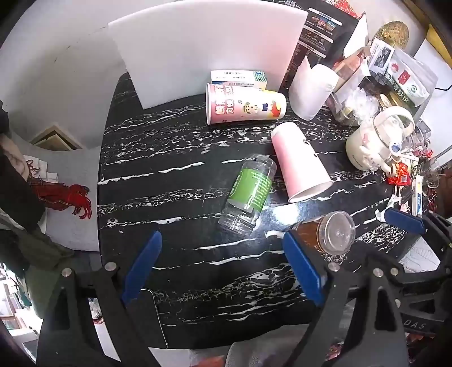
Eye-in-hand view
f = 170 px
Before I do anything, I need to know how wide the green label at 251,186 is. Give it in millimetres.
Around 55 millimetres.
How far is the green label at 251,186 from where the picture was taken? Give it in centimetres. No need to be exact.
Around 26 centimetres.
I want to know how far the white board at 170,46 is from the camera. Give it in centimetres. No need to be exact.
Around 24 centimetres.
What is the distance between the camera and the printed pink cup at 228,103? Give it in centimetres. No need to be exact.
Around 30 centimetres.
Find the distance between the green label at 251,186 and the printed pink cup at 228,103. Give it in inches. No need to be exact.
Around 6 inches.
